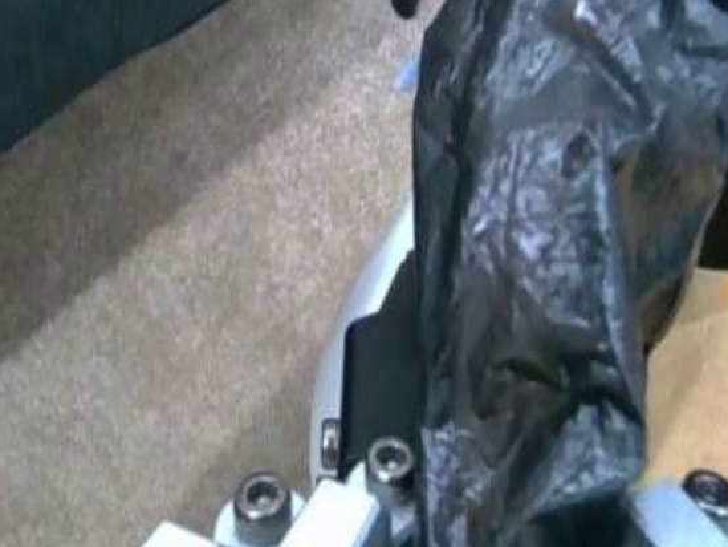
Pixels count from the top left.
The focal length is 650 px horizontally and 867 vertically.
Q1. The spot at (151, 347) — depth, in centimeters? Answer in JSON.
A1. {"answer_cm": 45.3}

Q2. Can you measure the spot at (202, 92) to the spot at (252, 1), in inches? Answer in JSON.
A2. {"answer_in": 3.6}

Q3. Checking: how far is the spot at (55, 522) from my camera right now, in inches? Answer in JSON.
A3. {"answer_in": 15.8}

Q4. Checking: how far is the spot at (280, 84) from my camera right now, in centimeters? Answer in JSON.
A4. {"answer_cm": 55.8}

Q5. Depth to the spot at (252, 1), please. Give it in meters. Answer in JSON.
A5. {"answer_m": 0.579}

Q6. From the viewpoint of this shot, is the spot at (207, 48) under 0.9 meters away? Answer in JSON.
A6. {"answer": true}

